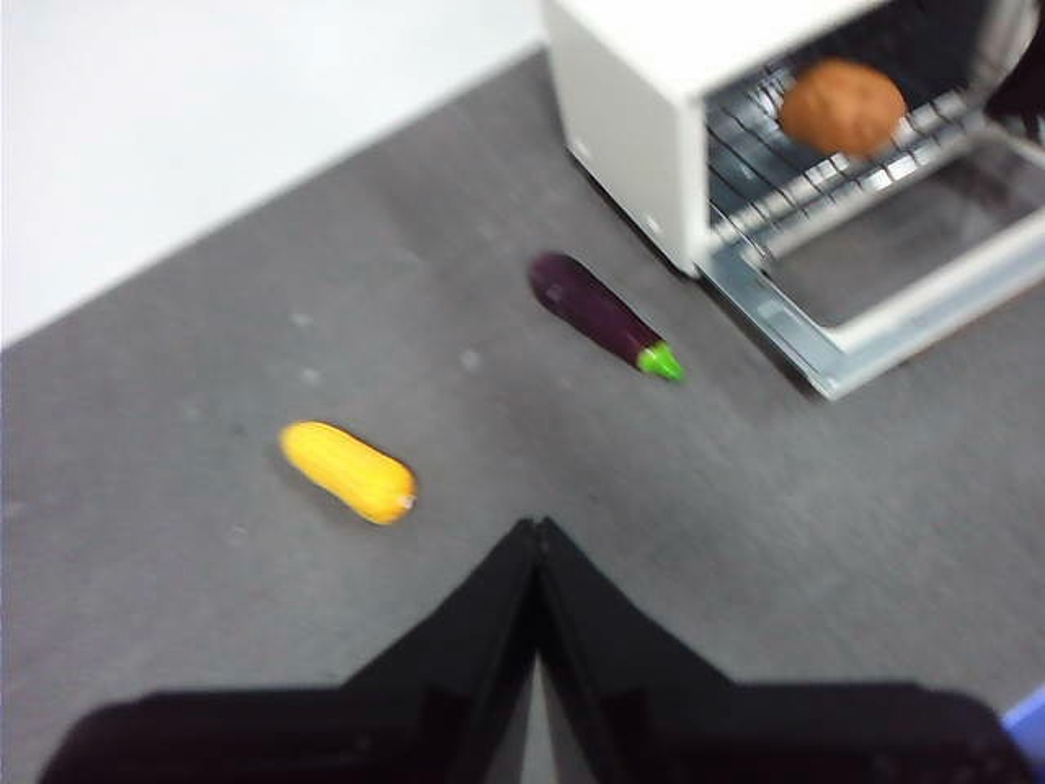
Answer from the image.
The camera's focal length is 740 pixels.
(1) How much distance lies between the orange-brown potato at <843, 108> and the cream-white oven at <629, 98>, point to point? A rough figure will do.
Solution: 15 centimetres
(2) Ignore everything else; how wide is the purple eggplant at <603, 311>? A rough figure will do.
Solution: 4 centimetres
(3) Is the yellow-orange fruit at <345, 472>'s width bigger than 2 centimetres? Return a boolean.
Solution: true
